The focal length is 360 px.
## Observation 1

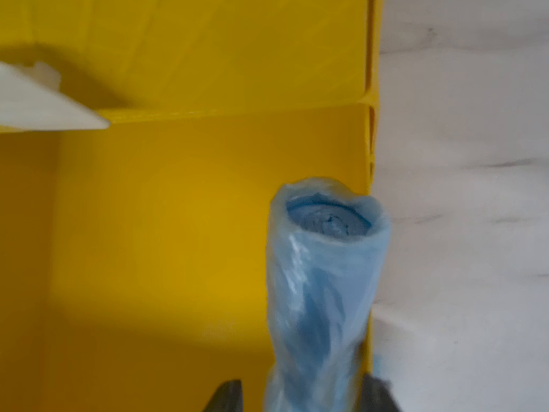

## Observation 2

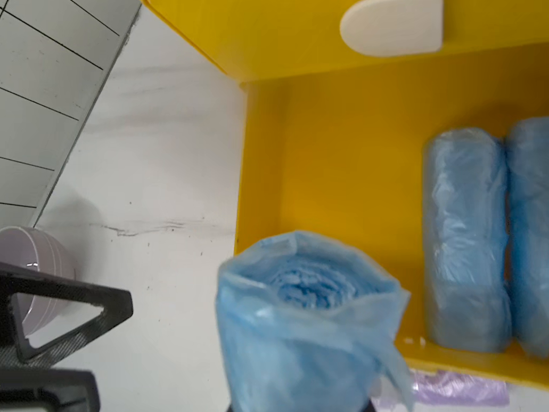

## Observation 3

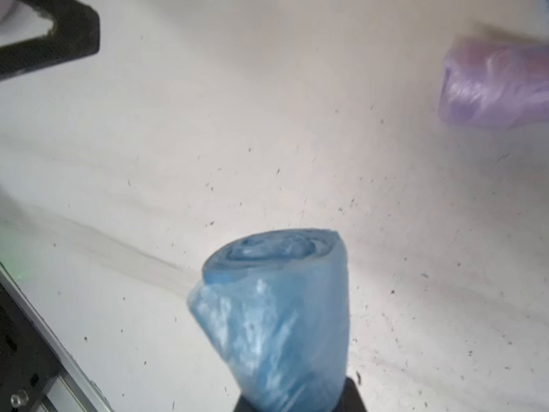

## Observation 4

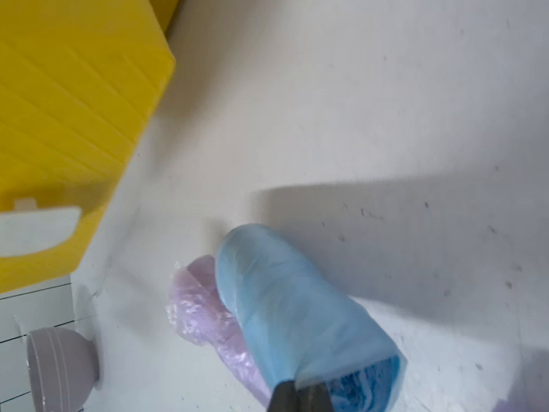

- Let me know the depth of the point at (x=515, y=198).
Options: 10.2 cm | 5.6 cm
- 10.2 cm
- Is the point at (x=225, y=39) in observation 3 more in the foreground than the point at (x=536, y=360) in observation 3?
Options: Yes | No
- No
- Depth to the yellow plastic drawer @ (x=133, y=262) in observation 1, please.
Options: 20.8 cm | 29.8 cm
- 20.8 cm
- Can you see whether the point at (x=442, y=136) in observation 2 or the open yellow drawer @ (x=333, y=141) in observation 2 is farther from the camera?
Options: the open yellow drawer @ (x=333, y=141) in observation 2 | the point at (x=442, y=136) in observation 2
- the open yellow drawer @ (x=333, y=141) in observation 2
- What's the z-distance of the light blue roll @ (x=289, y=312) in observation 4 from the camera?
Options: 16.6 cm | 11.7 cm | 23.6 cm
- 11.7 cm
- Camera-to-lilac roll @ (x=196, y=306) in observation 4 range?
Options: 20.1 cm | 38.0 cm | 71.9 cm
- 20.1 cm
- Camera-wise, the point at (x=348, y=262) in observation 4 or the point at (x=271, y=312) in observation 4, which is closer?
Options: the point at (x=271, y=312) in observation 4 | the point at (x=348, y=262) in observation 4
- the point at (x=271, y=312) in observation 4
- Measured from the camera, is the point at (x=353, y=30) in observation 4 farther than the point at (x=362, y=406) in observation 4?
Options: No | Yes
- Yes
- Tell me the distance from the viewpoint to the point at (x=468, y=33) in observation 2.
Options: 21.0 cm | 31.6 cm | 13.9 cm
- 13.9 cm
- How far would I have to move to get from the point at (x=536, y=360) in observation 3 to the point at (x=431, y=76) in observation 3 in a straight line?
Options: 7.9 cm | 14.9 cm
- 14.9 cm
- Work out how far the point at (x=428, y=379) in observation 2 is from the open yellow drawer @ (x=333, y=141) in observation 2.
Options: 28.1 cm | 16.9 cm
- 16.9 cm
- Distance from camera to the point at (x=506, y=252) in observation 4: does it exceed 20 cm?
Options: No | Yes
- No
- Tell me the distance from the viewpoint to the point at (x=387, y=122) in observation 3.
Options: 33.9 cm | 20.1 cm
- 20.1 cm
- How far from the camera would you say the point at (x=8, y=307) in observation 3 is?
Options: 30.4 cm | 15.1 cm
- 30.4 cm
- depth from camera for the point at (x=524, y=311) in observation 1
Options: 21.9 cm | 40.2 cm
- 21.9 cm
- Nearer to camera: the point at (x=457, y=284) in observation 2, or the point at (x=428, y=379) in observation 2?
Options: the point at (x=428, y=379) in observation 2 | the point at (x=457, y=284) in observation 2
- the point at (x=457, y=284) in observation 2
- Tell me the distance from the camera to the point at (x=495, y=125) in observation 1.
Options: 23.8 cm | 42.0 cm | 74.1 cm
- 23.8 cm
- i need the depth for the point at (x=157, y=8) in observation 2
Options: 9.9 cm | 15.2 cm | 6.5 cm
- 15.2 cm
